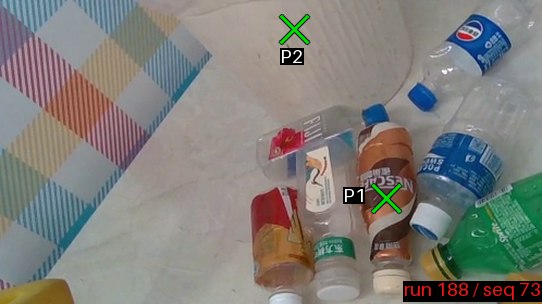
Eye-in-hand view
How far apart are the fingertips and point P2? about 36.5 cm
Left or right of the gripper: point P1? right
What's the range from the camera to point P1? about 39.0 cm
